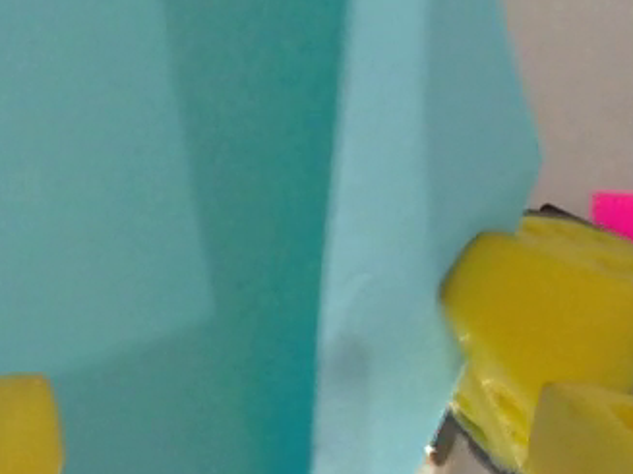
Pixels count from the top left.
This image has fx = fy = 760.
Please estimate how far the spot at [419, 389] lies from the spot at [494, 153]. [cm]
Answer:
5 cm
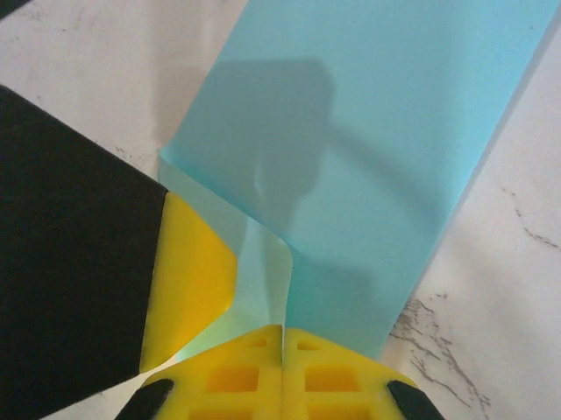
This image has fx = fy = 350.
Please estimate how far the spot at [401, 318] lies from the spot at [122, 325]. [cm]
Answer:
7 cm
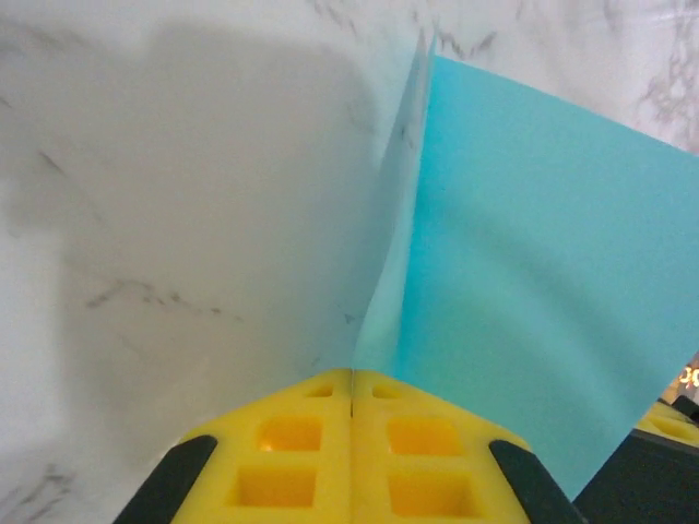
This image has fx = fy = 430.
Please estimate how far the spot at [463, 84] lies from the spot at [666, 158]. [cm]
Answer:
5 cm
